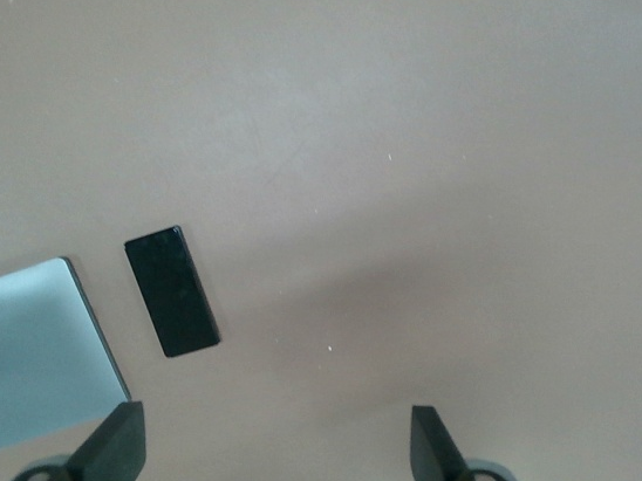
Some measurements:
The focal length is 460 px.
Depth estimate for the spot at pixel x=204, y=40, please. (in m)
0.517 meters.
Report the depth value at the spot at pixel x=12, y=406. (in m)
The spot at pixel x=12, y=406 sits about 0.567 meters away.
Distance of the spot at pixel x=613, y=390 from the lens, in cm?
I'd say 60.0 centimeters.
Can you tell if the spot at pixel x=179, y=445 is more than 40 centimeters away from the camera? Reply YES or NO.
YES
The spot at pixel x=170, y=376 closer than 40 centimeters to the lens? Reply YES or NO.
NO
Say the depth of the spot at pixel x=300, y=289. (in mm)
That's 565 millimeters.
